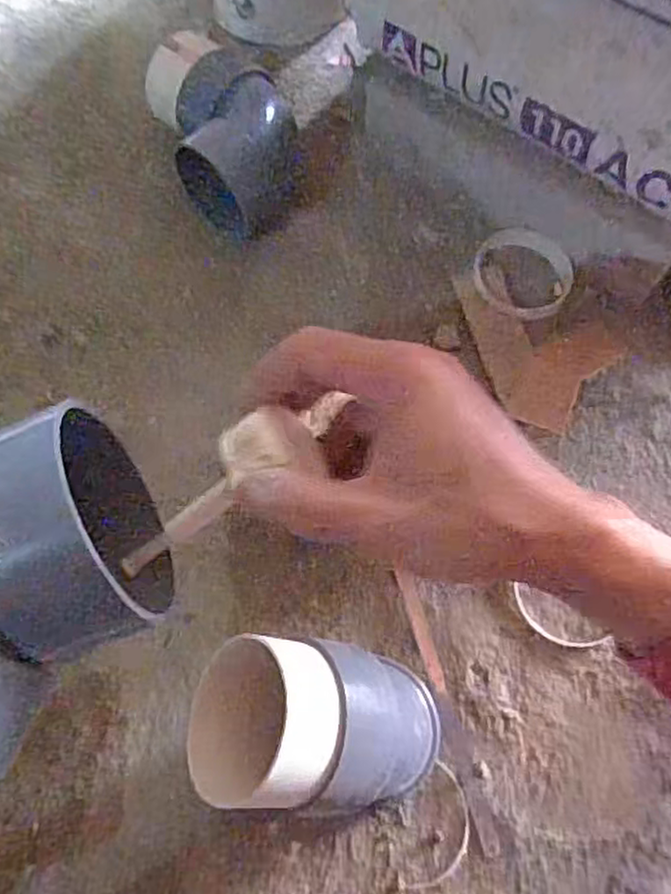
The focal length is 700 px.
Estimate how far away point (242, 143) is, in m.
0.625
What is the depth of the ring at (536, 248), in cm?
64.1
